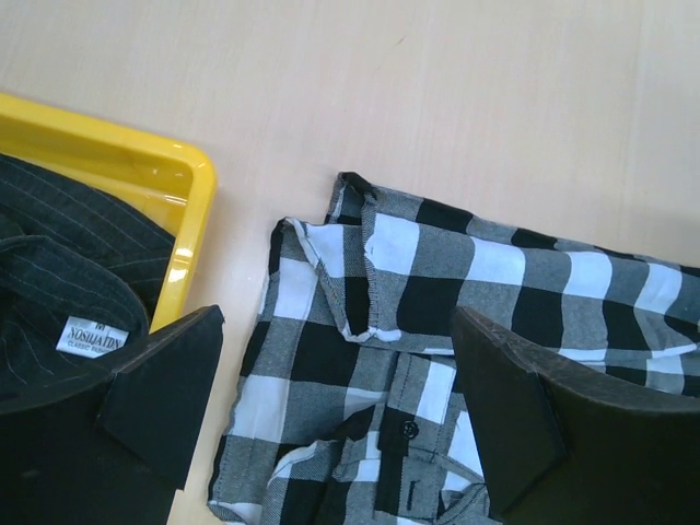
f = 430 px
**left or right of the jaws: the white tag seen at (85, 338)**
Going by the photo, left.

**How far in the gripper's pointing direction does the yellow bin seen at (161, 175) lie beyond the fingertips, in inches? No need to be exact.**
5 in from the fingertips.

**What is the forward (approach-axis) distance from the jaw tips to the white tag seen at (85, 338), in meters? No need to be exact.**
0.04 m along the approach axis.

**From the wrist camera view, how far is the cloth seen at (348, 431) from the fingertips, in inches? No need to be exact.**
The gap is 6 in.

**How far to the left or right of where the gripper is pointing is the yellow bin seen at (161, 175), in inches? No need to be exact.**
Around 4 in left.

